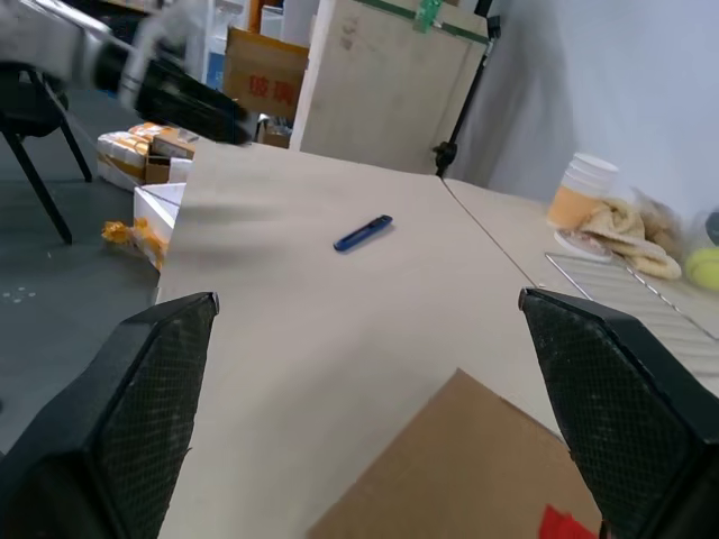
The z-distance from the camera to the spot at (611, 225) is 718 mm.
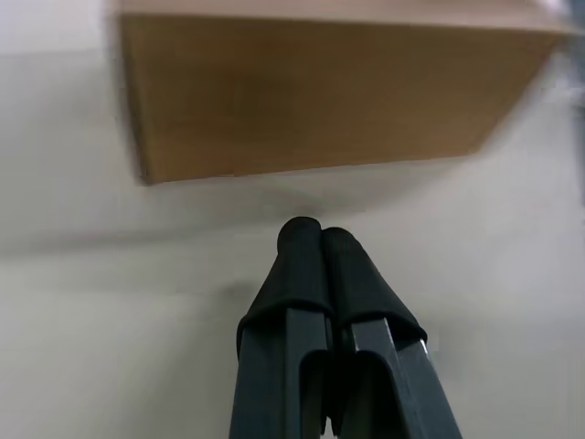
The z-distance from the camera to the spot at (382, 163) is 146 mm.
